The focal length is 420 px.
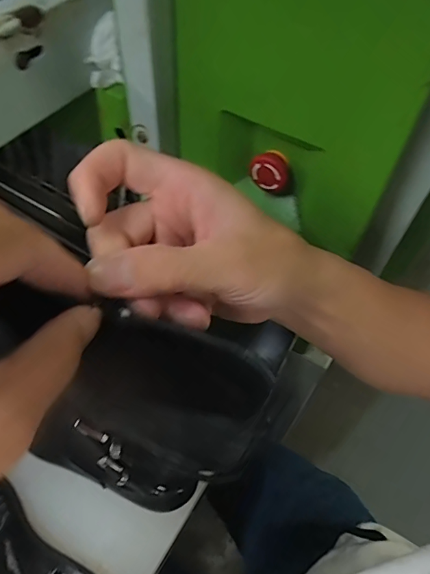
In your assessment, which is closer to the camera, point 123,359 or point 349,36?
point 123,359

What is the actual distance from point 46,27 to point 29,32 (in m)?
0.019

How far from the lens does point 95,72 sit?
0.402 metres

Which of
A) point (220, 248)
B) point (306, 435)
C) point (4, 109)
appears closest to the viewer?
point (220, 248)

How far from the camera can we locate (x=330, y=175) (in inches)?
14.32

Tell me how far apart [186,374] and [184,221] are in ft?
0.280

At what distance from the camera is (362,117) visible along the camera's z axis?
28.1cm

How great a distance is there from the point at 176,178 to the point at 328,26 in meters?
0.125

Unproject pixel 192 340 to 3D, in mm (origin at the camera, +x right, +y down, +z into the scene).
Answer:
(-10, 24, 188)

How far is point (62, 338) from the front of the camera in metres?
0.163

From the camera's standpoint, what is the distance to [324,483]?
0.627 metres

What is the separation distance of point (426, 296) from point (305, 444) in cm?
62.6

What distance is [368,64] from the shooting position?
227 mm

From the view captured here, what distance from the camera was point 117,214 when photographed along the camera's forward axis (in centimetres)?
22.3

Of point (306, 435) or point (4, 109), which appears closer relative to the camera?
point (4, 109)

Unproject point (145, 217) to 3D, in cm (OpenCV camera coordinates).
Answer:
(-3.8, -3.8, 23.0)

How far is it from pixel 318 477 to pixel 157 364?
0.536 metres

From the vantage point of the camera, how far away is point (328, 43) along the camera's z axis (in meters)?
0.248

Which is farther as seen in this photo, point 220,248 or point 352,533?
point 352,533

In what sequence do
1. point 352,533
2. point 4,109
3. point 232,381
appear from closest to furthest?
1. point 232,381
2. point 4,109
3. point 352,533

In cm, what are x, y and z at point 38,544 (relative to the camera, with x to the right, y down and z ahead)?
(-16.2, 23.6, 38.8)

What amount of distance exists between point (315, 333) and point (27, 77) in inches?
12.23

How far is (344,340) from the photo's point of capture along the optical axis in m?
0.304
